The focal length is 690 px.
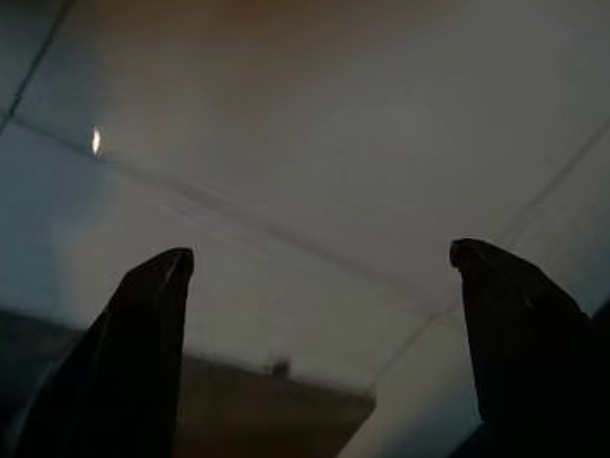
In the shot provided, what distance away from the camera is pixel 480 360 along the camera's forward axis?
107 millimetres

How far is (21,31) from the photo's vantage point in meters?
0.560

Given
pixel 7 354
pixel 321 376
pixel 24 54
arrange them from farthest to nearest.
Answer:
pixel 321 376
pixel 7 354
pixel 24 54

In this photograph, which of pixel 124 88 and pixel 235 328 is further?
pixel 235 328

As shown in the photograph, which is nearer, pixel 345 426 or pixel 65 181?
pixel 65 181

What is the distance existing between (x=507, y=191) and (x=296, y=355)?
0.331m

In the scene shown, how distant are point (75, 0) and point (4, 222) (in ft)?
0.781

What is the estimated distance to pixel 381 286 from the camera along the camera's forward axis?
85.1 centimetres

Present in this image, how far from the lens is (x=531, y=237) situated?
34.47 inches

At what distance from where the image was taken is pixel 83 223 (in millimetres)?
686

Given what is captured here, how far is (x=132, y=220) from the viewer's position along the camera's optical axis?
2.290 feet

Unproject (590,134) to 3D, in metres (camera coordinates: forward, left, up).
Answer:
(0.808, -0.334, 0.112)

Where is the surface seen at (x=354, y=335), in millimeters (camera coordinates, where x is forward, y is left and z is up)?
(887, -61, -134)

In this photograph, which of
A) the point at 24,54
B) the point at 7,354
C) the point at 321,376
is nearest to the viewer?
the point at 24,54

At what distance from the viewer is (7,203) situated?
25.57 inches

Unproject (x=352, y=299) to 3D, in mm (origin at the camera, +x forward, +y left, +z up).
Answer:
(851, -57, -85)

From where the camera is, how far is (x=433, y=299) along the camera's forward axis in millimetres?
890

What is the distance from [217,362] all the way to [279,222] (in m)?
0.215

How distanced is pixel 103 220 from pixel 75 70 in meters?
0.166

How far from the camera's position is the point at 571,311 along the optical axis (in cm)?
9.4

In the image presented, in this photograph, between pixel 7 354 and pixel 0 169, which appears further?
pixel 7 354

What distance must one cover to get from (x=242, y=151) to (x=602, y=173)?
1.509 feet

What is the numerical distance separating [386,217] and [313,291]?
12.7cm
